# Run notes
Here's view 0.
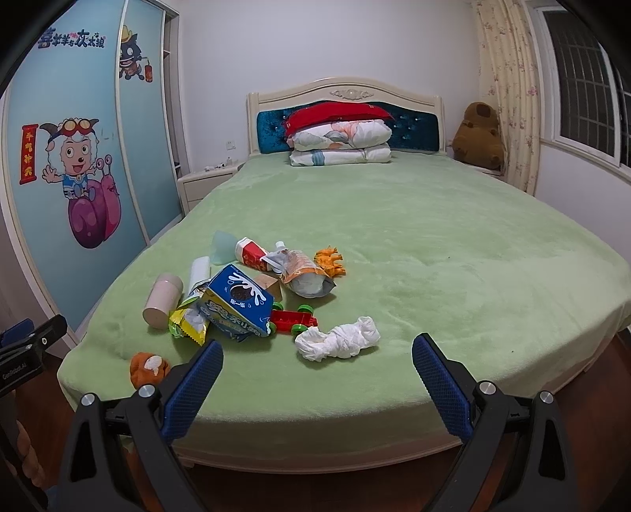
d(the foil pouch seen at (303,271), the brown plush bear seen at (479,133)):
234.4 cm
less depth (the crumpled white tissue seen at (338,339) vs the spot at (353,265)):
the crumpled white tissue seen at (338,339)
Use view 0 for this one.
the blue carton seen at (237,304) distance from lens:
25.2 cm
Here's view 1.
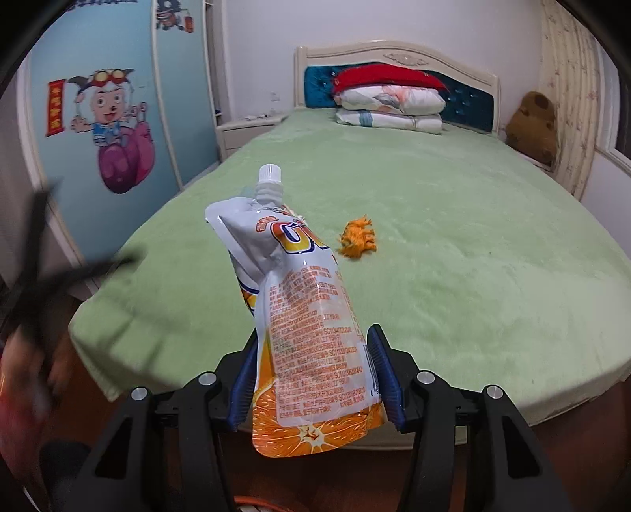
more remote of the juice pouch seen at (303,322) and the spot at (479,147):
the spot at (479,147)
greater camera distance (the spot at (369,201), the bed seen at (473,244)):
the spot at (369,201)
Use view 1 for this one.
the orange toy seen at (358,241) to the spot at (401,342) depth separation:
9.6 cm
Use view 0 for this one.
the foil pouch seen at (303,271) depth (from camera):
29.4 cm
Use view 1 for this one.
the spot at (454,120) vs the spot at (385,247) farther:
the spot at (454,120)
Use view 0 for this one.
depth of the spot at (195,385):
8.1 cm
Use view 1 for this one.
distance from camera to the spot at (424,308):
26.2 cm
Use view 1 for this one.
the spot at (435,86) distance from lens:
101.6 cm
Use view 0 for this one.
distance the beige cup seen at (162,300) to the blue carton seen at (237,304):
13.3 cm
